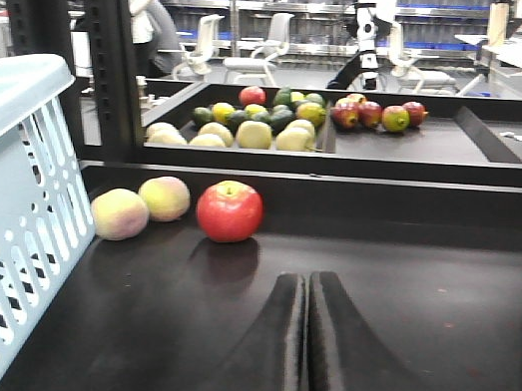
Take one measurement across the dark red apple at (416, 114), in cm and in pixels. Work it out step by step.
True size ≈ 7.0 cm
Opposite edges: (412, 101), (420, 123)
Size in the image = √((420 − 412)² + (123 − 101)²) = 23 px
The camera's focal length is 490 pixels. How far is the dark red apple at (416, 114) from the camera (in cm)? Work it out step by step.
Depth = focal length × true size ÷ size in the image = 490 × 7.0 ÷ 23 = 149.1 cm
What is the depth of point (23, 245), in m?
0.335
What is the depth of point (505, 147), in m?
1.129
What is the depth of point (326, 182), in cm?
83.3
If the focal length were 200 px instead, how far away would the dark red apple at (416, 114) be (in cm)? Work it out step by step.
Depth = focal length × true size ÷ size in the image = 200 × 7.0 ÷ 23 = 60.9 cm
